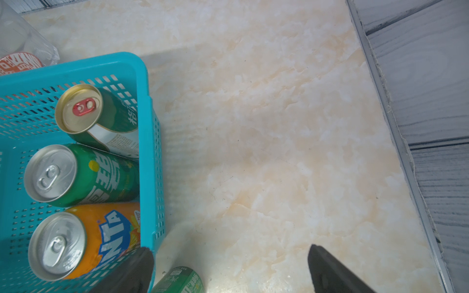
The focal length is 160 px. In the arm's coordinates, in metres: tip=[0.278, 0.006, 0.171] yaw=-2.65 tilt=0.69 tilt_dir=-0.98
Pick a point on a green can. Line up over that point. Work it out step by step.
Green can: at (74, 174)
Where the gripper would land: (240, 215)
Gap right in the image ≈ -0.159 m
Gap up in the image ≈ 0.046 m
Image right, in the arm's axes = (cos(yaw), sin(yaw)) = (cos(-2.65), sin(-2.65)) = (-0.882, -0.472)
Image up, in the arm's axes = (-sin(yaw), cos(yaw)) = (0.472, -0.882)
Move = gap right × image right + gap up × image up = -0.159 × (-0.882, -0.472) + 0.046 × (0.472, -0.882) = (0.162, 0.034) m
New position = tip + move = (0.278, 0.006) + (0.162, 0.034) = (0.440, 0.040) m
Length of the move = √(0.162² + 0.034²) = 0.166 m
Lined up before moving (within 0.02 m)? 0.166 ≥ 0.02, so no
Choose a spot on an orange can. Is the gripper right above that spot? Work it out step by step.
Orange can: at (85, 236)
Where the gripper would land: (240, 215)
Gap right in the image ≈ -0.138 m
Gap up in the image ≈ -0.007 m
Image right, in the arm's axes = (cos(yaw), sin(yaw)) = (cos(-2.65), sin(-2.65)) = (-0.882, -0.472)
Image up, in the arm's axes = (-sin(yaw), cos(yaw)) = (0.472, -0.882)
Move = gap right × image right + gap up × image up = -0.138 × (-0.882, -0.472) + (-0.007) × (0.472, -0.882) = (0.118, 0.071) m
New position = tip + move = (0.278, 0.006) + (0.118, 0.071) = (0.396, 0.077) m
Length of the move = √(0.118² + 0.071²) = 0.138 m
Lined up (within 0.02 m)? 0.138 ≥ 0.02, so no
